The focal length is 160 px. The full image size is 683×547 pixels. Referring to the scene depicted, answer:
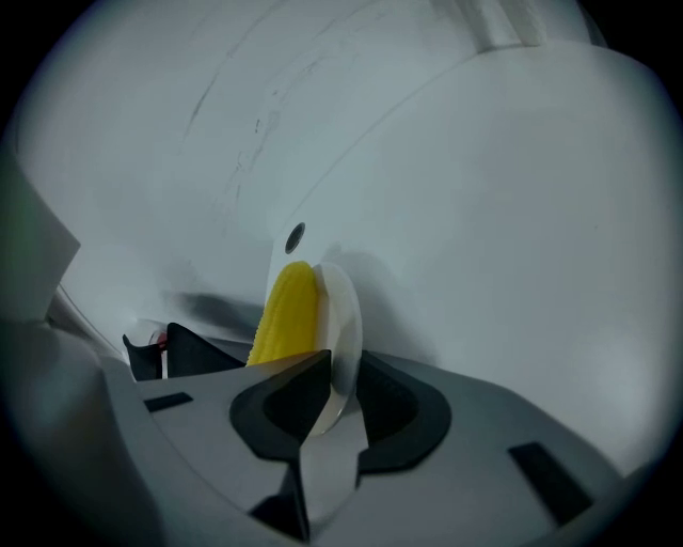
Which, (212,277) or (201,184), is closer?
(201,184)

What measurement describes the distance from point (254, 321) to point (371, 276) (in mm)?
841

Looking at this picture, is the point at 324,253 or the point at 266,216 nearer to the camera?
the point at 324,253

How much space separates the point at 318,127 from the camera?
25.5 cm

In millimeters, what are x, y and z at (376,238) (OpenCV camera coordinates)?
(33, -31, 146)

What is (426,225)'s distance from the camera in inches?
4.35

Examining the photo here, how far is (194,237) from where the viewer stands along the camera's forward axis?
0.369 meters

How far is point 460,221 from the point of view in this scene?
91mm

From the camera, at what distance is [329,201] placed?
260mm

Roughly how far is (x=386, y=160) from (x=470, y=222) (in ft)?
0.491

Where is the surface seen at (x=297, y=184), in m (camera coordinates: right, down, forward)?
(-0.101, -0.203, 0.337)

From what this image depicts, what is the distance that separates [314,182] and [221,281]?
0.489m

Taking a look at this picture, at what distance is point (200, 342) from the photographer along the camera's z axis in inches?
19.36

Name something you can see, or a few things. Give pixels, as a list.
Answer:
- plate (345,319)
- corn (287,315)

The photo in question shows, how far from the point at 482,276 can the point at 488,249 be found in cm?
1.7

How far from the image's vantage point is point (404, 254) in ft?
0.381

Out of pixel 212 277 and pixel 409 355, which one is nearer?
pixel 409 355

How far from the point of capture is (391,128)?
0.206m
